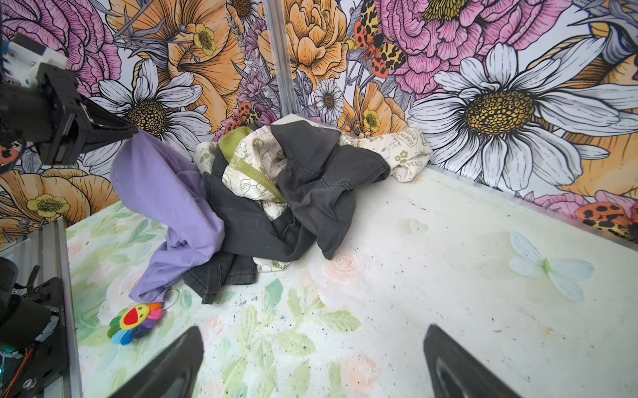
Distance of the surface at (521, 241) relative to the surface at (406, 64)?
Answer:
about 397 mm
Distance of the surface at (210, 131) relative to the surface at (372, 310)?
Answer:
about 677 mm
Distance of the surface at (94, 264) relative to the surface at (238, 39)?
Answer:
about 643 mm
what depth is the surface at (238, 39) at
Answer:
about 650 mm
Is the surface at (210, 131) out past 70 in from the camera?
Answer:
no
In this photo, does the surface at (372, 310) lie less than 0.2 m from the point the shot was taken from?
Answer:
no
